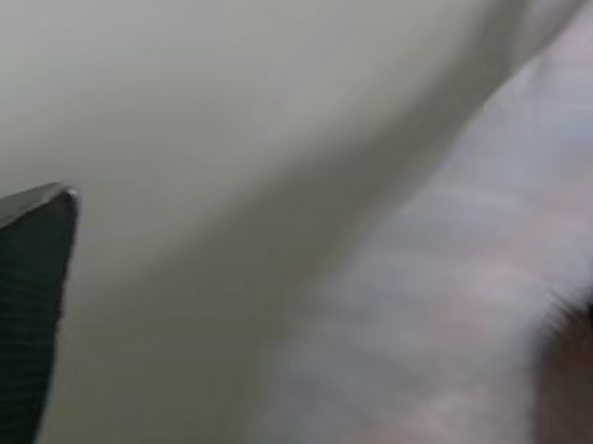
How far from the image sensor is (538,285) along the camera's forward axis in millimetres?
81

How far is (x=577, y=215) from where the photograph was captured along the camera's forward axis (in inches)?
3.22

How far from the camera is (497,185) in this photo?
0.275 feet

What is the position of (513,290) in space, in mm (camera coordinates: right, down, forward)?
(24, 7, 81)

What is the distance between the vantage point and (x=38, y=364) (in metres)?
0.084

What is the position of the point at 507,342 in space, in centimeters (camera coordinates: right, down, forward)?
(2.3, 1.3, 8.1)

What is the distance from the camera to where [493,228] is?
82 mm

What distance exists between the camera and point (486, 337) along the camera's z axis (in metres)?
0.081

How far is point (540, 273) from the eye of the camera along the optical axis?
0.267 ft

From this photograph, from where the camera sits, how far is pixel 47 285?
0.088 metres

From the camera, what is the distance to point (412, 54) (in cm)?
13.6
